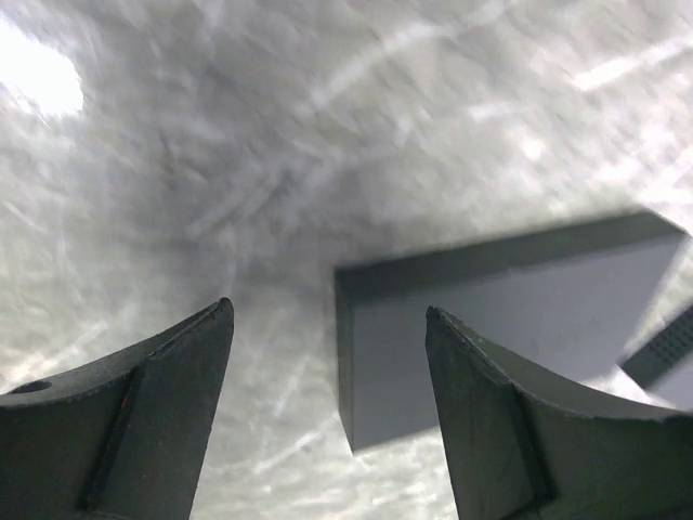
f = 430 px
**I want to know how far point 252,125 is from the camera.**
129 millimeters

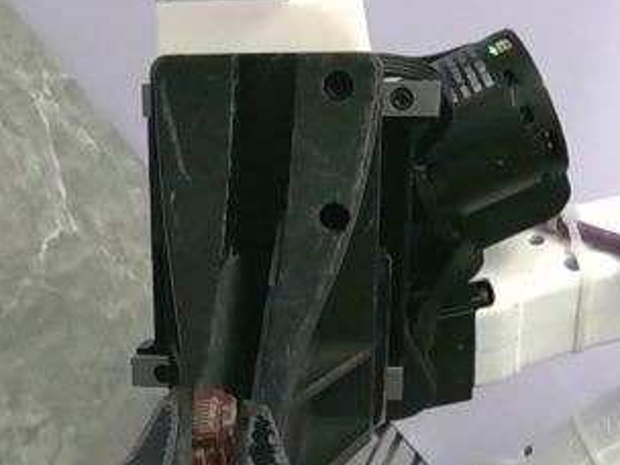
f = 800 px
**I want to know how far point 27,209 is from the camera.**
608 millimeters

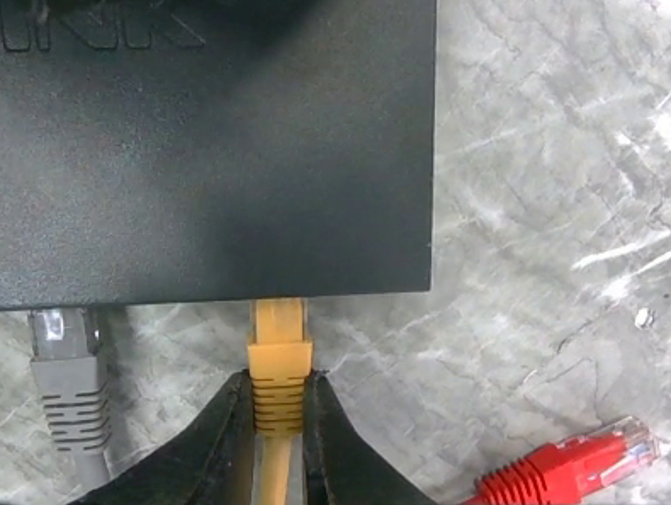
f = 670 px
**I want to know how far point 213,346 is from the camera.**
149 millimeters

